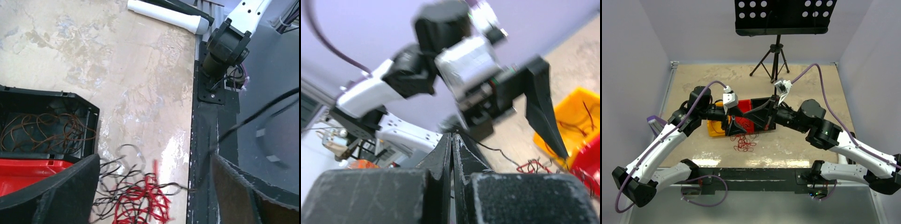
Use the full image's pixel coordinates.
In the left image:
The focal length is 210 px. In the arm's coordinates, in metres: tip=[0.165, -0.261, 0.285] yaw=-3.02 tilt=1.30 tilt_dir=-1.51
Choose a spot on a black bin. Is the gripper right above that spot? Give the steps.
Black bin: pixel (90, 128)
Where the gripper would land: (132, 201)
Gap right in the picture ≈ -0.086 m
Gap up in the picture ≈ 0.121 m
Picture right, in the arm's axes = (cos(yaw), sin(yaw)) = (cos(-3.02), sin(-3.02)) = (-0.993, -0.121)
Picture up, in the arm's axes = (-sin(yaw), cos(yaw)) = (0.121, -0.993)
Move = gap right × picture right + gap up × picture up = -0.086 × (-0.993, -0.121) + 0.121 × (0.121, -0.993) = (0.100, -0.110) m
Target = tip + move = (0.165, -0.261) + (0.100, -0.110) = (0.265, -0.371) m
Distance to move = √(0.100² + (-0.110)²) = 0.149 m
Lined up (within 0.02 m)? 0.149 ≥ 0.02, so no
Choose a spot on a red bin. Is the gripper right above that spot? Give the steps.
Red bin: pixel (24, 176)
Where the gripper would land: (132, 201)
Gap right in the picture ≈ -0.189 m
Gap up in the picture ≈ 0.035 m
Picture right, in the arm's axes = (cos(yaw), sin(yaw)) = (cos(-3.02), sin(-3.02)) = (-0.993, -0.121)
Picture up, in the arm's axes = (-sin(yaw), cos(yaw)) = (0.121, -0.993)
Move = gap right × picture right + gap up × picture up = -0.189 × (-0.993, -0.121) + 0.035 × (0.121, -0.993) = (0.192, -0.012) m
Target = tip + move = (0.165, -0.261) + (0.192, -0.012) = (0.357, -0.273) m
Distance to move = √(0.192² + (-0.012)²) = 0.192 m
Lined up (within 0.02 m)? 0.192 ≥ 0.02, so no
